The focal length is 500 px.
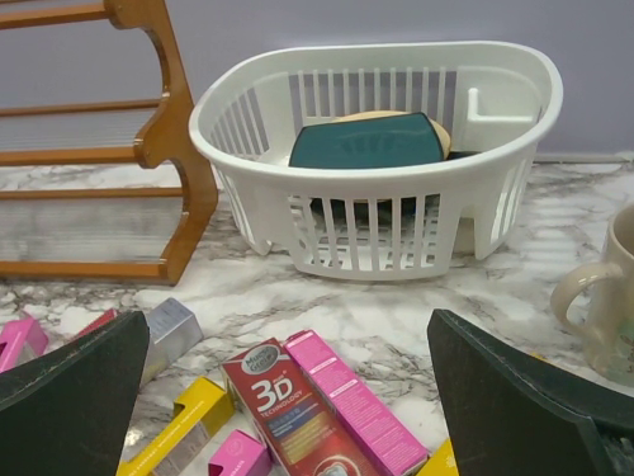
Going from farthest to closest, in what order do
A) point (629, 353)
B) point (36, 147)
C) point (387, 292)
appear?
point (36, 147) > point (387, 292) > point (629, 353)

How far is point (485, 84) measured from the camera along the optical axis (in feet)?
2.17

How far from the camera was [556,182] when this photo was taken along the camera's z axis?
0.67 m

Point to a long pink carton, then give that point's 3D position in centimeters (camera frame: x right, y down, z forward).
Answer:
[355, 408], at (3.1, 13.7, 39.6)

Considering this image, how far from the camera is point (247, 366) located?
437 mm

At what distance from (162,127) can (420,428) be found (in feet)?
1.36

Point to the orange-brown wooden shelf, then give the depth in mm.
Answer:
[156,102], 626 mm

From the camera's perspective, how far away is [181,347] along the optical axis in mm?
503

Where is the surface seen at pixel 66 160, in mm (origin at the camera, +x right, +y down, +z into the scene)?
(-276, -85, 543)

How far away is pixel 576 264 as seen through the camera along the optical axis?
21.47 inches

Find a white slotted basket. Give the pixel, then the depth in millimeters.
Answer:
[378, 235], 507 millimeters

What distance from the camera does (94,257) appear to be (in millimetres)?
653

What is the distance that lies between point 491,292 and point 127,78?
0.64 m

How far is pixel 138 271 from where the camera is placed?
583 mm

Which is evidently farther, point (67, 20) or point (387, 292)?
point (387, 292)

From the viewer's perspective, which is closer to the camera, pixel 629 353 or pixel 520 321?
pixel 629 353

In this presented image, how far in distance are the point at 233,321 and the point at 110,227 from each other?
28.2 centimetres

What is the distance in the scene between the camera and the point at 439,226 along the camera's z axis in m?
0.49

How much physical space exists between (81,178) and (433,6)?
1.996 ft

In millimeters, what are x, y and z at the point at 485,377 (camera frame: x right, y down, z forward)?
(35, 29, 102)
